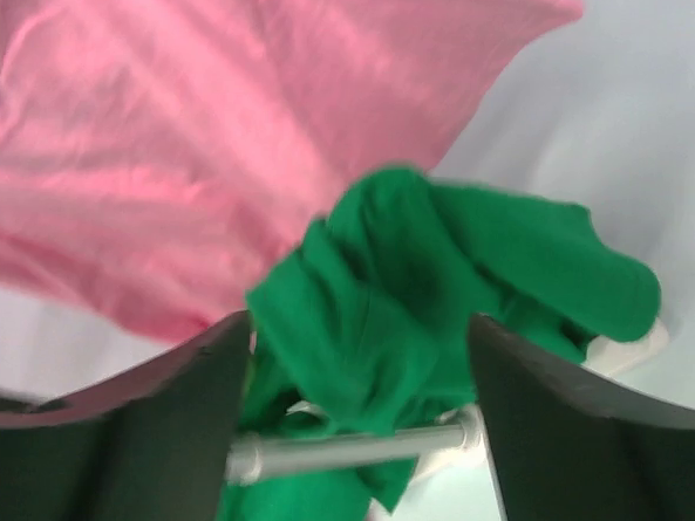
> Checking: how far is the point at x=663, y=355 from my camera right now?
33.9 centimeters.
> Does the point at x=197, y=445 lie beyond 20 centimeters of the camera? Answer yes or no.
No.
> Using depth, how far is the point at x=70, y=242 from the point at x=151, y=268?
6.7 centimeters.
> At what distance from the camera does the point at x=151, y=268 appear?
42.1 centimeters.
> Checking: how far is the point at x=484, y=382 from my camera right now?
12.7 centimeters.
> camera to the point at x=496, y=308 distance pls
22.7 centimeters.
